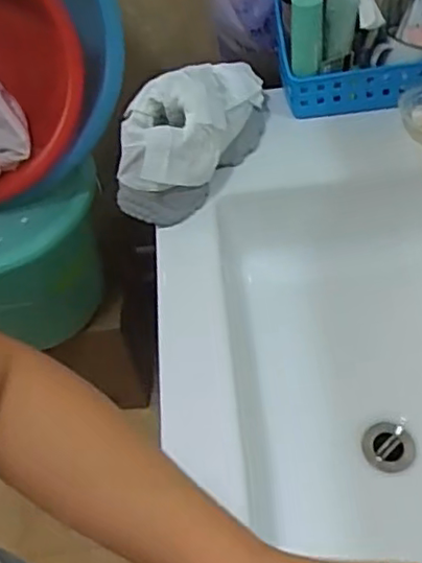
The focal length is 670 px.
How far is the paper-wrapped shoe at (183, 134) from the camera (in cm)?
85.4
